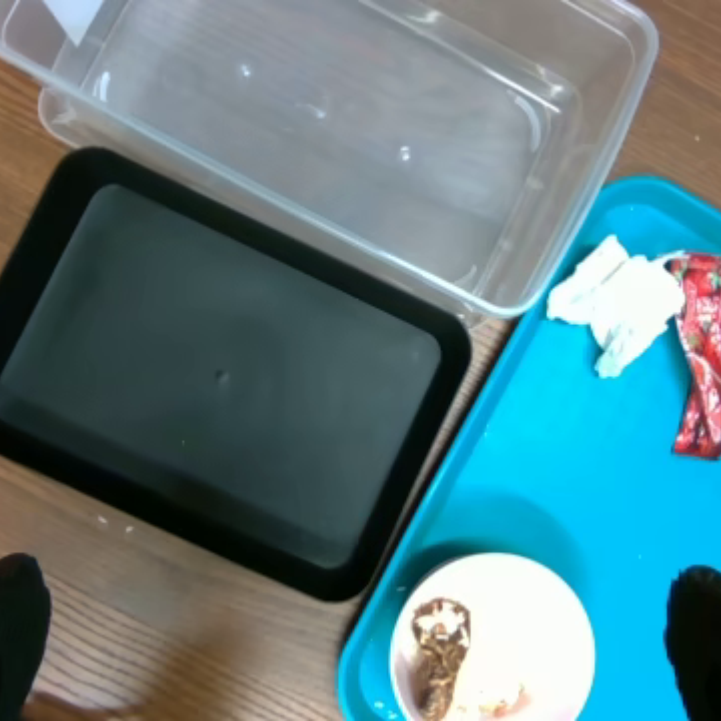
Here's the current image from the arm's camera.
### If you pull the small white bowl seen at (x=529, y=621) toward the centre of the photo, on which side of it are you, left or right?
left

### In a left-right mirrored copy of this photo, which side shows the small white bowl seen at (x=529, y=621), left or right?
left

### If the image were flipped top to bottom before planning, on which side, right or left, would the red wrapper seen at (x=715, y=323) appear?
right

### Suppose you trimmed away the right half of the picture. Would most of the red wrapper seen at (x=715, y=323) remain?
no

